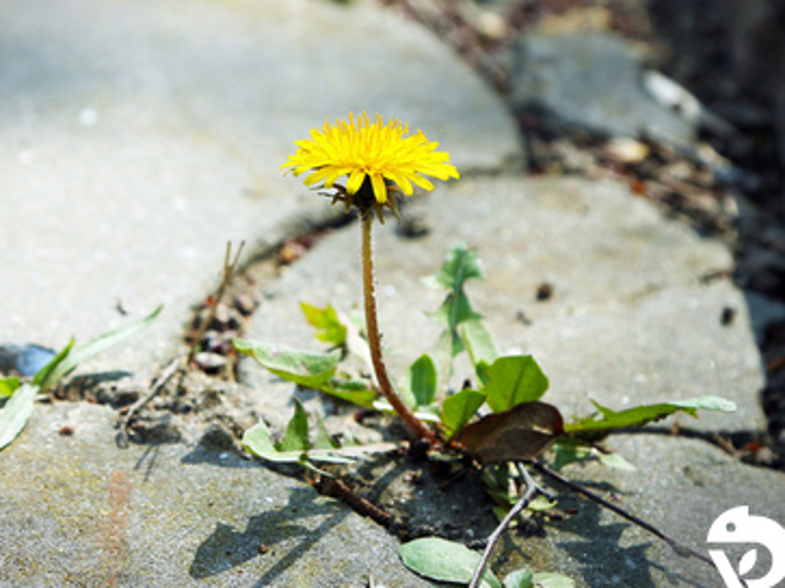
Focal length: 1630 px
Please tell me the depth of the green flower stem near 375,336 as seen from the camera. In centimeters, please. 35.1 cm, roughly.
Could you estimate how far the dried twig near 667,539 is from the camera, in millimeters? Approximately 347 mm.
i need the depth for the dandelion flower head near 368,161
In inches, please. Depth: 13.2 in.
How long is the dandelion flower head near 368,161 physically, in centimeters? 3.5 cm or so.
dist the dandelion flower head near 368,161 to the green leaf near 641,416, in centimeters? Around 8.3 cm, point to point.
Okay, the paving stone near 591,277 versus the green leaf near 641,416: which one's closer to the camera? Should be the green leaf.
